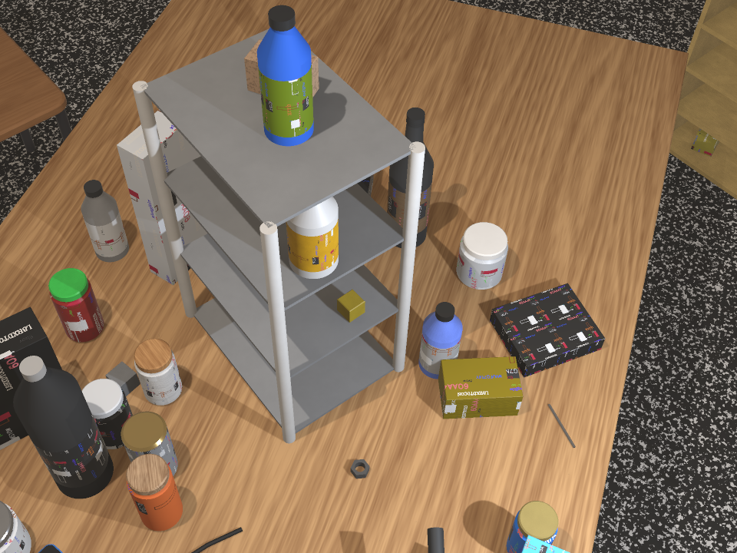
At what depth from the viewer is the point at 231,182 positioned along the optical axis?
3.687 ft

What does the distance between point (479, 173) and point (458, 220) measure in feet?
0.434

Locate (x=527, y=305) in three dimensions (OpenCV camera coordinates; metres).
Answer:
(0.274, 0.050, 1.615)

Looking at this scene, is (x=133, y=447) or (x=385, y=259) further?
(x=385, y=259)

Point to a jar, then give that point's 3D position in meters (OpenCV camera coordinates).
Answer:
(157, 372), at (-0.325, 0.147, 1.443)

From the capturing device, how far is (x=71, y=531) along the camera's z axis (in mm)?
1391

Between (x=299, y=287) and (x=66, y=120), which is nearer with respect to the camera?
(x=299, y=287)

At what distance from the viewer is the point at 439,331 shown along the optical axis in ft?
4.825

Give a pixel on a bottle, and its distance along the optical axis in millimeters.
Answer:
(285,80), 1079 millimeters

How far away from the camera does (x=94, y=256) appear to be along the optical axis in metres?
1.706

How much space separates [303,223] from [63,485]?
0.573 metres

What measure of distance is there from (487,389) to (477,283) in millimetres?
242

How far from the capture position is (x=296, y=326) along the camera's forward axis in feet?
4.623

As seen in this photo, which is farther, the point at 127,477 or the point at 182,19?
the point at 182,19

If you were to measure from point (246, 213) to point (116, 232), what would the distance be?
42.9cm

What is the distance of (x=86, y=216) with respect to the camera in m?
1.608

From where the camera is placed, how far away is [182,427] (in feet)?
4.917

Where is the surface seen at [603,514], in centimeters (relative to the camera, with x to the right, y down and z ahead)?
(54.3, 55.1, 216.3)

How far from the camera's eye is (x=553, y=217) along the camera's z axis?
178.6 cm
